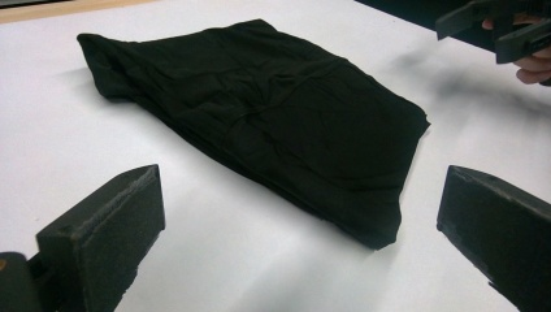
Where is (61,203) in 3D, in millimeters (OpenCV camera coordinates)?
(-122, 27, 159)

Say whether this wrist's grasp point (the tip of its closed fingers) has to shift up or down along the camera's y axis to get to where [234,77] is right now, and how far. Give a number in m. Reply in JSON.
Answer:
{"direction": "up", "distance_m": 0.077}

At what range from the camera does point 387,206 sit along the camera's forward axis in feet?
0.613

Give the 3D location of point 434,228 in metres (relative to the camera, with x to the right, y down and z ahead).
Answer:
(0.107, 0.048, 0.189)

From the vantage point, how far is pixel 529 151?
0.276 metres

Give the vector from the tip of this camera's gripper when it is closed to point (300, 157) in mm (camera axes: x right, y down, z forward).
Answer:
(8, -6, 83)

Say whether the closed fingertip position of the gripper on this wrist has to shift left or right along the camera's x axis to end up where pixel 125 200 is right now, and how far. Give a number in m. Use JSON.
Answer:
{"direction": "left", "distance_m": 0.046}

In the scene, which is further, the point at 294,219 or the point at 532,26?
the point at 532,26

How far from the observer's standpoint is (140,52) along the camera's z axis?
0.257 meters

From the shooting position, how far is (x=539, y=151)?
10.95 inches

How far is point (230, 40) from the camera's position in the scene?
30.8 cm

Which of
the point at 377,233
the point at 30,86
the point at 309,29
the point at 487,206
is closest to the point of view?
the point at 487,206

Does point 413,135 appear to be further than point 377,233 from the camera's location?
Yes

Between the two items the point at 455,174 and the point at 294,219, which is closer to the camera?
the point at 455,174

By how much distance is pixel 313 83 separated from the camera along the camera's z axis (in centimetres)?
27.4

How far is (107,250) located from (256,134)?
0.142m

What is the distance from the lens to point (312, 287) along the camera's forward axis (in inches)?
5.87

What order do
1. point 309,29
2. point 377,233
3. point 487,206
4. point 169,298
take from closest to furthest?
point 487,206 → point 169,298 → point 377,233 → point 309,29

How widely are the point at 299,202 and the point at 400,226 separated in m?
0.069

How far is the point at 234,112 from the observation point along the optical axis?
200 millimetres

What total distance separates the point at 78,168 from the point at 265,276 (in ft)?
0.443

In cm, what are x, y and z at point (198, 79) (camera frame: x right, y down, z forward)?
(-6.2, -6.1, 22.5)

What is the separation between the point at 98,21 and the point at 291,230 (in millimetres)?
332

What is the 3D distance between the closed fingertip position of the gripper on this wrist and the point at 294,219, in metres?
0.073

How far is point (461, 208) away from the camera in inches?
3.14

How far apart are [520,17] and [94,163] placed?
419mm
